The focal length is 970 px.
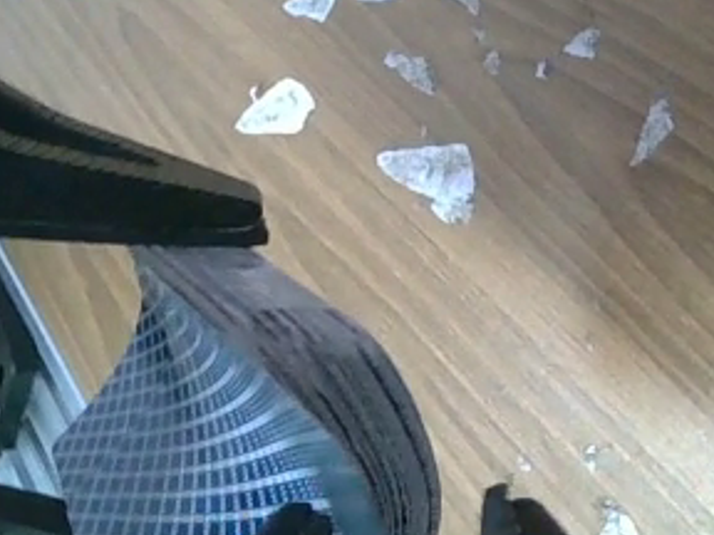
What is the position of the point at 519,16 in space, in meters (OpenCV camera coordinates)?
(0.035, -0.054, 0.204)

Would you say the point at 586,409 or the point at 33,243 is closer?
the point at 586,409

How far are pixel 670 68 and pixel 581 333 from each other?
55 mm

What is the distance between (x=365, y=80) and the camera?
9.58 inches

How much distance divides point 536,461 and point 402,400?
11.1cm

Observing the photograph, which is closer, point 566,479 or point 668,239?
point 668,239

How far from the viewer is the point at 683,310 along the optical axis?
0.582 feet

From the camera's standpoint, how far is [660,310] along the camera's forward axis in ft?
0.595

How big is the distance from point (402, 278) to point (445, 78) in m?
0.049

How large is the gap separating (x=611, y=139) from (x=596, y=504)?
0.239ft

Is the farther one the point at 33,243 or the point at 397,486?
the point at 33,243

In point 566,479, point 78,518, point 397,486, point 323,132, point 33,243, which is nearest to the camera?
point 397,486

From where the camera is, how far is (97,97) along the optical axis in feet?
1.176

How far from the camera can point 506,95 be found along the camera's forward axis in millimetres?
208

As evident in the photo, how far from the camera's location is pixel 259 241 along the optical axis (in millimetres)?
132

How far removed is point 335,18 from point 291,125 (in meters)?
0.033

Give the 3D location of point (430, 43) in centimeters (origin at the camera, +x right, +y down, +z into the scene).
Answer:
(1.7, -5.3, 22.5)

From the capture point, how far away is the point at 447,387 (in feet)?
0.740

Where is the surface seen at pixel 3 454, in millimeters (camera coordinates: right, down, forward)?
(-153, 81, 432)

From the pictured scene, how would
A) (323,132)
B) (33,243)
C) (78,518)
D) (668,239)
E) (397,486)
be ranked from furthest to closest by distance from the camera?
(33,243) → (323,132) → (668,239) → (78,518) → (397,486)

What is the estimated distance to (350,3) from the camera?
247 mm

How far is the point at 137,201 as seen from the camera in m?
0.122
